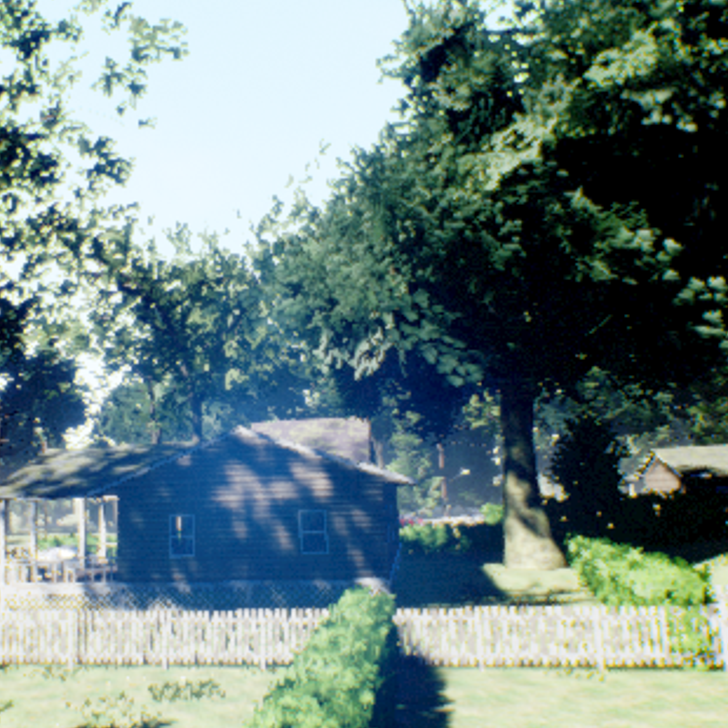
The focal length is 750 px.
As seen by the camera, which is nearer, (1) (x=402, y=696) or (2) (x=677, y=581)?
(1) (x=402, y=696)

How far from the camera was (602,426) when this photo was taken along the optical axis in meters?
50.3

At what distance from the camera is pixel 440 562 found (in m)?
44.3

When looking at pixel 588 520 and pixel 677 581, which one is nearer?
pixel 677 581

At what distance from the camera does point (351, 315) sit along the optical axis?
32835mm

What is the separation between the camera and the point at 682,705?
14735 mm

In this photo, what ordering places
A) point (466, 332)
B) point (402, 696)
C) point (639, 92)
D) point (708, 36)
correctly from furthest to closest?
point (466, 332) → point (708, 36) → point (639, 92) → point (402, 696)

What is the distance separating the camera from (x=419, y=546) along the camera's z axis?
5205 cm

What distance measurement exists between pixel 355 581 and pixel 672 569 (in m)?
11.9

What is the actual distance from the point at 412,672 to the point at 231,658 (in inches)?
169

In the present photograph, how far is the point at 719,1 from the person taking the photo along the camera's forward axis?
35.7 feet

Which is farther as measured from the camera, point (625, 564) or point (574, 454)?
point (574, 454)

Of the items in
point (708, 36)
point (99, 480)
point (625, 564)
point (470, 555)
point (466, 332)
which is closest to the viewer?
point (625, 564)

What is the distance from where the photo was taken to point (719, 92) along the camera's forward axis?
86.4 ft

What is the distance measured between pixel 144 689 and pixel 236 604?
37.6 feet

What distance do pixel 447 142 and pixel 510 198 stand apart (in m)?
9.93

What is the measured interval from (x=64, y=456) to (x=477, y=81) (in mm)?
23744

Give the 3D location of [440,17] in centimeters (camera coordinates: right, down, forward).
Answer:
(298, -1474, 3322)

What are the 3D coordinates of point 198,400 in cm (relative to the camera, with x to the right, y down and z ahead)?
(-1127, 250, 4904)

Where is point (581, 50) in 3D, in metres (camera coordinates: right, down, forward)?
(7.65, -11.44, 29.33)

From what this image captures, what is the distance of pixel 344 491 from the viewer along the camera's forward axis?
27.6 metres

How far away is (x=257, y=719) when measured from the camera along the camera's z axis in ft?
24.7

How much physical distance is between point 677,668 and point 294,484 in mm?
13938
